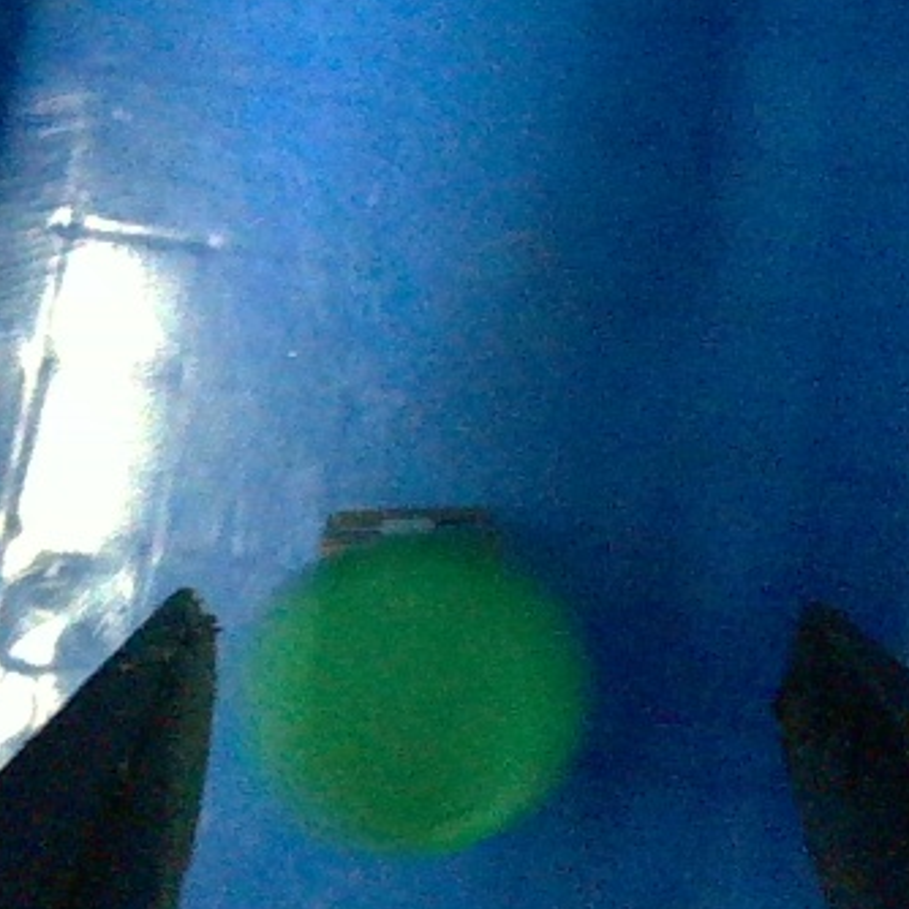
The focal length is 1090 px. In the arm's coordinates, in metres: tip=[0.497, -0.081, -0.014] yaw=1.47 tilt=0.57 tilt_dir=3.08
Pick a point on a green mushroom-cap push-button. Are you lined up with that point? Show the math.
Green mushroom-cap push-button: at (417, 692)
Where the gripper would land: (482, 601)
Offset right in the picture ~ -0.007 m
Offset up in the picture ~ -0.010 m
Picture right, in the arm's axes = (cos(yaw), sin(yaw)) = (cos(1.47), sin(1.47)) = (0.101, 0.995)
Picture up, in the arm's axes = (-sin(yaw), cos(yaw)) = (-0.995, 0.101)
Move = offset right * picture right + offset up * picture up = -0.007 * (0.101, 0.995) + (-0.010) * (-0.995, 0.101) = (0.009, -0.008) m
Target = tip + move = (0.497, -0.081) + (0.009, -0.008) = (0.506, -0.089) m
Distance to move = sqrt(0.009**2 + (-0.008)**2) = 0.012 m
Lined up (within 0.02 m)? 0.012 < 0.02, so yes
